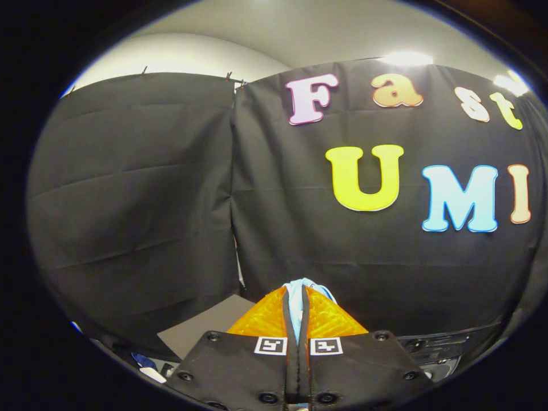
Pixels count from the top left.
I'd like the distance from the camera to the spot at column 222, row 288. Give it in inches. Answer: 34.8
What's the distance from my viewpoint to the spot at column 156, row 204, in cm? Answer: 72.3
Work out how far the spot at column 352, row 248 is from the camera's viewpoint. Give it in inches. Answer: 30.4
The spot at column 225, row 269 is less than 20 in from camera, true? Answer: No.
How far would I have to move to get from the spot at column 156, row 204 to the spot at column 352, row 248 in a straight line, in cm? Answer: 91.6
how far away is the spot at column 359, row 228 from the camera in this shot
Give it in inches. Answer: 29.7
